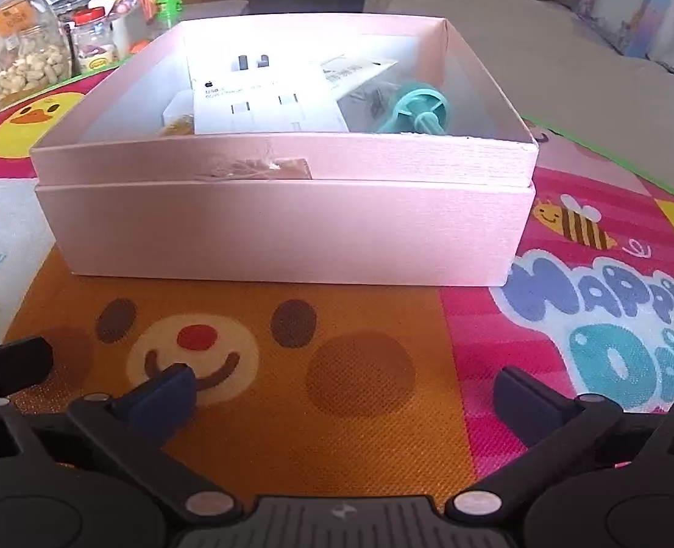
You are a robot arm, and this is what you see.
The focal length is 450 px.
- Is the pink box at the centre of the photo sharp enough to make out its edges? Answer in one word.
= Yes
- how far between the mat at (356, 370) and the pink box at (286, 224)
Measure in m. Number only.
= 0.059
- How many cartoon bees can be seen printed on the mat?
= One bee
- Find the distance between the white carton at (271, 105) and the camera. Measure in m. Number only.
= 0.200
- Tell me the distance from the viewpoint to the mat at (356, 370). Measure in m. Number only.
= 0.160
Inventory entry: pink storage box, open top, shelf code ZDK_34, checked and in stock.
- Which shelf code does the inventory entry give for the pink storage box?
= Shelf code ZDK_34
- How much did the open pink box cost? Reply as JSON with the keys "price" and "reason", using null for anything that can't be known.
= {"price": null, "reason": "The photo can't show what the box cost."}
